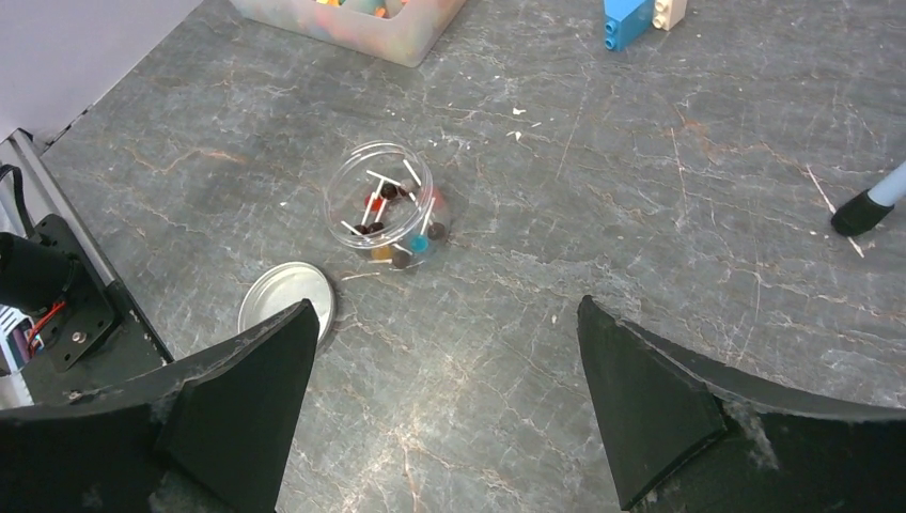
1. Does the TCP fall short of the jar after 30 centimetres along its heading?
a. No
b. Yes
a
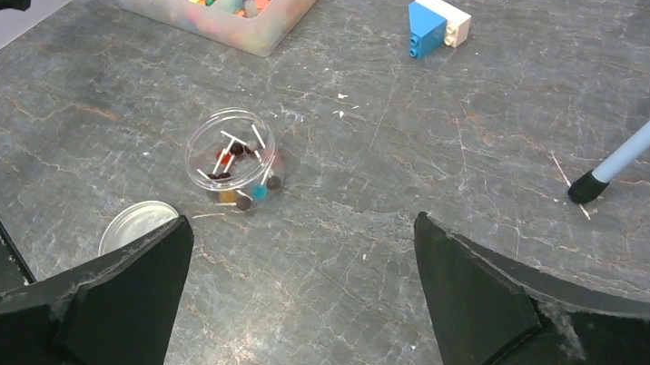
2. Does the TCP fall short of the jar after 40 centimetres along its heading?
a. Yes
b. No
b
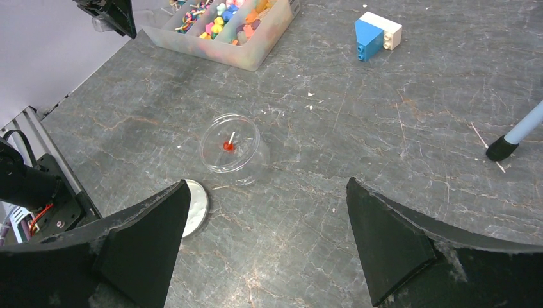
3. Does the TCP fall short of the blue-and-white block at (370, 34) after 80 centimetres along its heading?
a. No
b. Yes
a
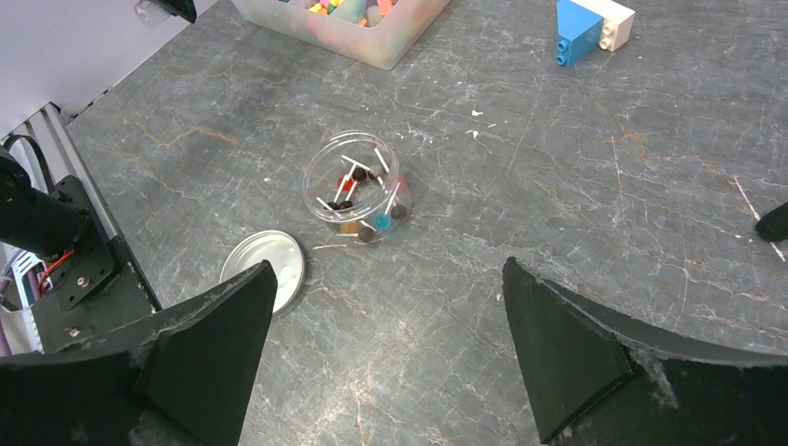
4. Does the TCP fall short of the jar after 50 centimetres along its heading?
a. Yes
b. No
b
